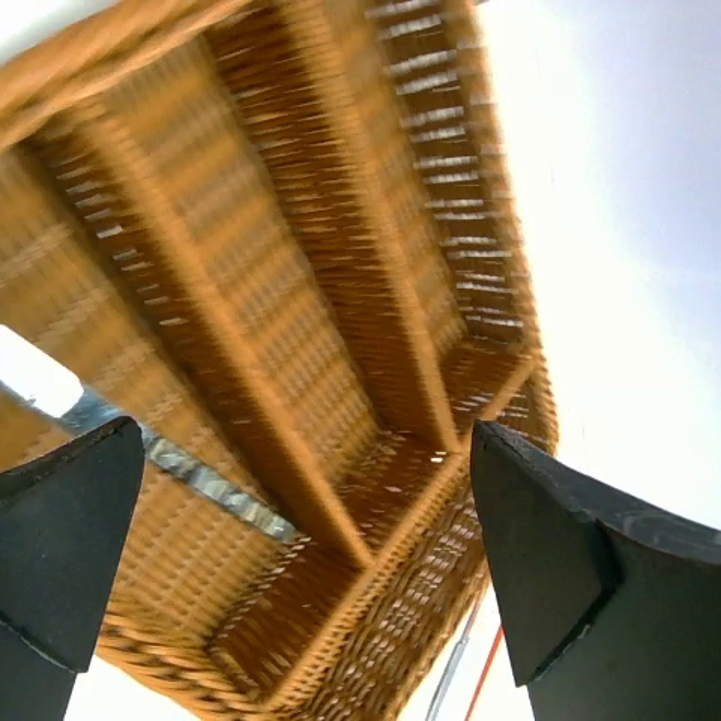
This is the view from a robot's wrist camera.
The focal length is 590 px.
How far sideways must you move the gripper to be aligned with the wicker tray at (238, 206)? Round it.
Roughly 0.03 meters left.
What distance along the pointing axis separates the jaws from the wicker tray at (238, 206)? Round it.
0.14 meters from the fingertips.
